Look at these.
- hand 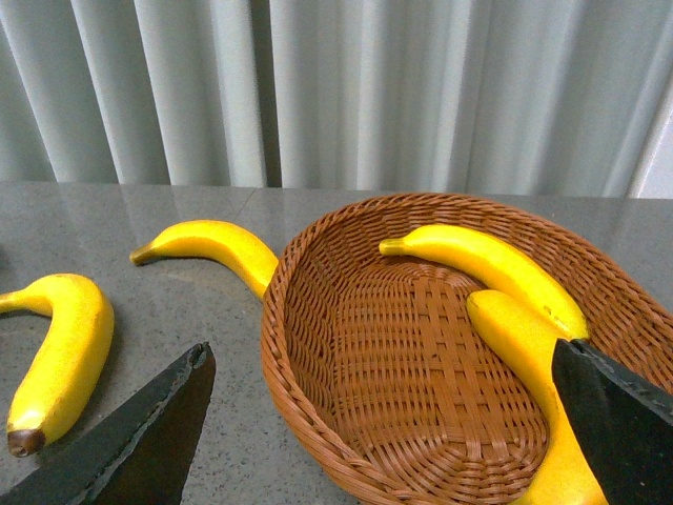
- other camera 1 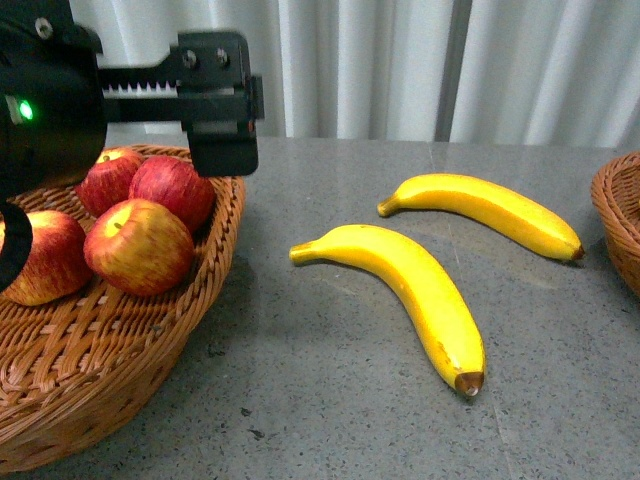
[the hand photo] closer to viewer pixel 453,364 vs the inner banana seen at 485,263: Pixel 453,364.
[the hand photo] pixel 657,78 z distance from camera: 0.543 m.
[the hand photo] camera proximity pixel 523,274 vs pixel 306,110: Pixel 523,274.
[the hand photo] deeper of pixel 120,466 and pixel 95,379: Pixel 95,379.
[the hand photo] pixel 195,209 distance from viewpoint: 0.561 m.
